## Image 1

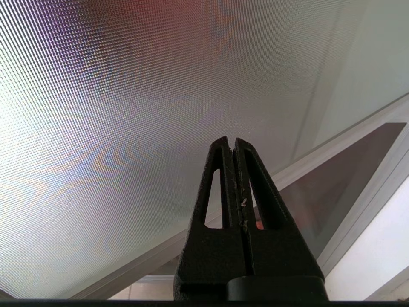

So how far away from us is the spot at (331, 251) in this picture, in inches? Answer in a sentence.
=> It's 31.8in away.
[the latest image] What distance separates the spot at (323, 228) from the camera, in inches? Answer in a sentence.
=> It's about 27.6in away.
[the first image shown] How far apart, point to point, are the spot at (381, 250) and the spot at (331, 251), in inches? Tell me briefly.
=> Looks like 7.0in.
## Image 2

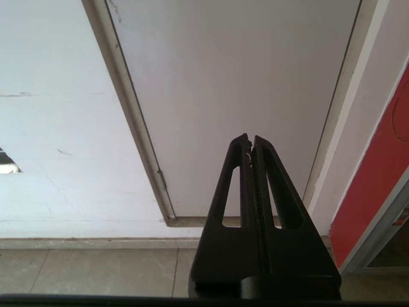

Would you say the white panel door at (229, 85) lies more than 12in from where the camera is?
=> yes
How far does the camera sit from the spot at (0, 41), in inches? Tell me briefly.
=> About 24.4in.
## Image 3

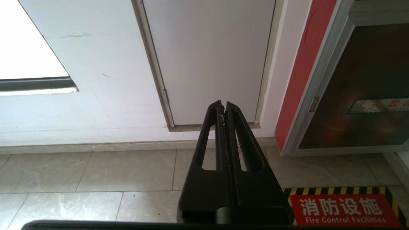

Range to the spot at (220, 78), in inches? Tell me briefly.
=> Roughly 41.8in from the viewpoint.
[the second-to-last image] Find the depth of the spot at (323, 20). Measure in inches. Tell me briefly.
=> Somewhere near 22.0in.
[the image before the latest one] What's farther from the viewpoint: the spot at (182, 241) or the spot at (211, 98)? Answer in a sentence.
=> The spot at (182, 241) is more distant.
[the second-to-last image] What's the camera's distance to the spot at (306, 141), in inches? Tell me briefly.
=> About 31.9in.
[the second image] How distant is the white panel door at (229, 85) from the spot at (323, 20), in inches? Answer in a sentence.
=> I get 9.9in.
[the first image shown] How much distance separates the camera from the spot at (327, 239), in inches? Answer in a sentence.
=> It's about 29.5in away.
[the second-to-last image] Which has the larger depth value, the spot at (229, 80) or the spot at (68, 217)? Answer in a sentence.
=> It's the spot at (68, 217).
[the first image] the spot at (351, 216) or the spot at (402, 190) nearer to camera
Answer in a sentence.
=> The nearer one is the spot at (402, 190).
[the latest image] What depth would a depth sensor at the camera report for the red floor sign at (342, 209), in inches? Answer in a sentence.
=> Its depth is about 44.1in.
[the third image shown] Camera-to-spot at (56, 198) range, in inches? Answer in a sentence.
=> It's roughly 50.0in from the lens.
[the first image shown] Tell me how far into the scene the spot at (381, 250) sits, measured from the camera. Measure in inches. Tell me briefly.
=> 25.5in.
